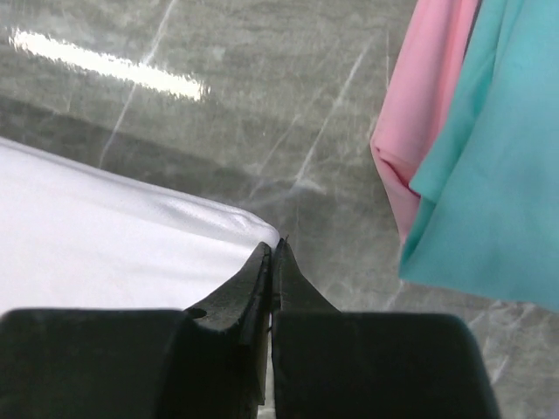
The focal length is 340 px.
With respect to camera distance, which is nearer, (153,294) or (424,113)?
(424,113)

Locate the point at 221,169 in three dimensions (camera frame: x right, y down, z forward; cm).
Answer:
(-4.3, -2.5, 22.6)

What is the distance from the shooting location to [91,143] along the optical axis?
0.22 metres

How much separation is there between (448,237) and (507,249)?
0.03 m

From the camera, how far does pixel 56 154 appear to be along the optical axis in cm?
22.3

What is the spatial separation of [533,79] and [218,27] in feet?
0.54

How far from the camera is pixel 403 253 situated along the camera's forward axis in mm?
186

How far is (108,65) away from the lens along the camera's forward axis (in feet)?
0.68

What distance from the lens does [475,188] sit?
0.514 ft

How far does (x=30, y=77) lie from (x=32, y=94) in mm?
10

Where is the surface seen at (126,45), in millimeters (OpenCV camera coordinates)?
(-97, -98, 205)

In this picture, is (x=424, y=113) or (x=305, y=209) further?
(x=305, y=209)

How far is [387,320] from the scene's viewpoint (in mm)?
33

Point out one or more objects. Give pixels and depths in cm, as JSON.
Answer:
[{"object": "pink t-shirt", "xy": [428, 113], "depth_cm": 19.4}]

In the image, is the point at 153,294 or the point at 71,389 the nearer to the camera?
the point at 71,389

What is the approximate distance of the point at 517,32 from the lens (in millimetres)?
142

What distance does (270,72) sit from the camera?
20.9cm

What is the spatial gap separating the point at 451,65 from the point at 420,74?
0.053ft
